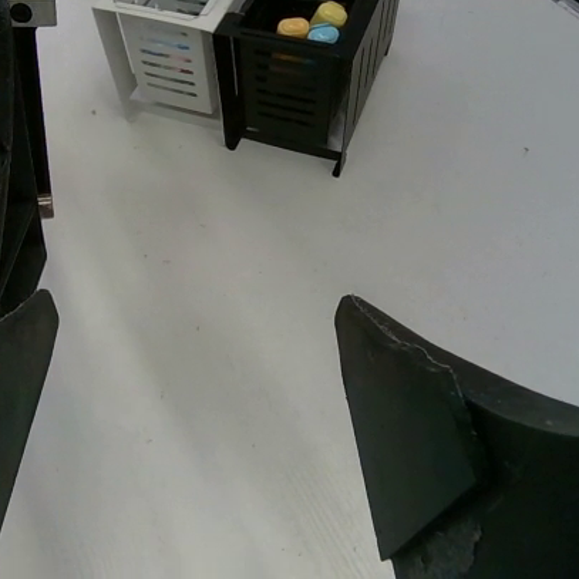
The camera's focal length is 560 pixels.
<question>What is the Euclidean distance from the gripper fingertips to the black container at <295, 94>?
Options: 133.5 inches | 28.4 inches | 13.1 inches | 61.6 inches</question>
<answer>13.1 inches</answer>
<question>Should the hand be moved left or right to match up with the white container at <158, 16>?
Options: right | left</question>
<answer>left</answer>
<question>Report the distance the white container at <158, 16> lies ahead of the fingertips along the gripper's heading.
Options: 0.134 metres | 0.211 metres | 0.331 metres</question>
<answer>0.331 metres</answer>
